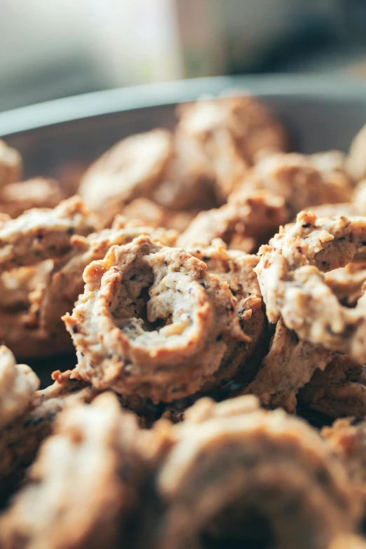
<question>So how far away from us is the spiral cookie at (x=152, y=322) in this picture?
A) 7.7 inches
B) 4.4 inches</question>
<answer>A)</answer>
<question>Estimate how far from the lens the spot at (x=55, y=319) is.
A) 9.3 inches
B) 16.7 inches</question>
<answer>A)</answer>
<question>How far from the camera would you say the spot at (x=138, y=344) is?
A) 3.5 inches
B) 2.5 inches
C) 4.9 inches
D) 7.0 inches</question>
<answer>D)</answer>
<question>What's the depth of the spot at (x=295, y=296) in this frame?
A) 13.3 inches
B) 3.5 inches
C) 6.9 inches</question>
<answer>C)</answer>
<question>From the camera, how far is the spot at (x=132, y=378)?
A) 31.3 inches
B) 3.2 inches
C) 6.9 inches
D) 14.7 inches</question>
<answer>C)</answer>
